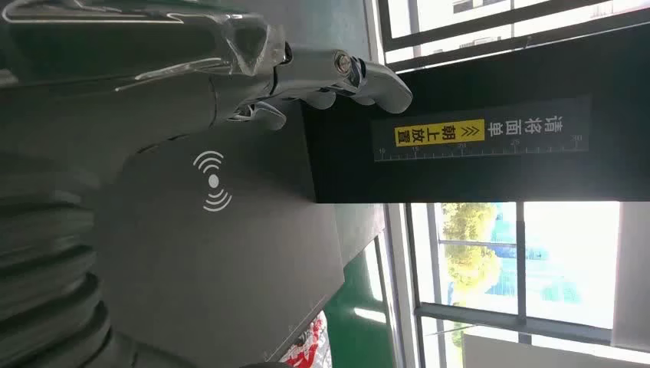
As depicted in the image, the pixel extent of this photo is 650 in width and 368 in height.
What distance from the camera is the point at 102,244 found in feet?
0.588
